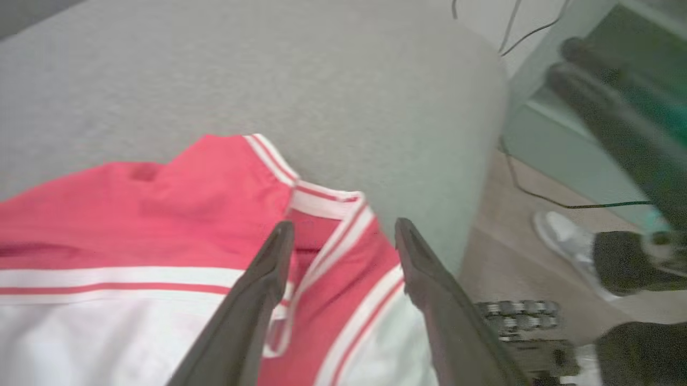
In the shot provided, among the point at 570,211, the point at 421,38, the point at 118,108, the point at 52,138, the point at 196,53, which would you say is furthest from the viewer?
the point at 570,211

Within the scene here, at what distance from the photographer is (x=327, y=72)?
0.29 m

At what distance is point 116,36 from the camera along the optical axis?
0.26 m

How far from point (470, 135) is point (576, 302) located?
23.34 inches

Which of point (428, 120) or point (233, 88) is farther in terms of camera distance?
point (428, 120)

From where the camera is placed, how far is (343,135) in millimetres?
253

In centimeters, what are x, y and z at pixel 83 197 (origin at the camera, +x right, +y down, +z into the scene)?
(-14.4, -0.4, 13.9)

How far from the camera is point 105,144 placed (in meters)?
0.19

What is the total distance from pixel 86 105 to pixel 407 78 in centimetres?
32.4

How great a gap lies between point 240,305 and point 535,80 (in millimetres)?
803

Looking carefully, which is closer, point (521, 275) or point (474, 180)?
point (474, 180)

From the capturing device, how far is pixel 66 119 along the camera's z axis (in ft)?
0.64

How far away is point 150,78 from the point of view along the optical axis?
23.1 cm

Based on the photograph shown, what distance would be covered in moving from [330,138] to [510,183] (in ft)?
2.37

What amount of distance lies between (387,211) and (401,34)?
0.998 ft

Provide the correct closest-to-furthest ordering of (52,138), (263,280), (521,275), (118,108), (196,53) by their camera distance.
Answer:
(263,280) → (52,138) → (118,108) → (196,53) → (521,275)

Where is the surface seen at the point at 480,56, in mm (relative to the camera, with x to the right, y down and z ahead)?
(218, -237, 411)

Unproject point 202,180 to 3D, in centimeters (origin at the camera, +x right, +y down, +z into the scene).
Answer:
(-8.1, -1.3, 15.0)

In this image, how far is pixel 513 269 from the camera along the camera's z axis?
2.008 feet

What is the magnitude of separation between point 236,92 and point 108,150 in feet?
0.37

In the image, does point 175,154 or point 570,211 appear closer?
point 175,154

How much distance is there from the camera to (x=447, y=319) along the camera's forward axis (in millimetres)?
66

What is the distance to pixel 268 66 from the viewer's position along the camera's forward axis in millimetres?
272
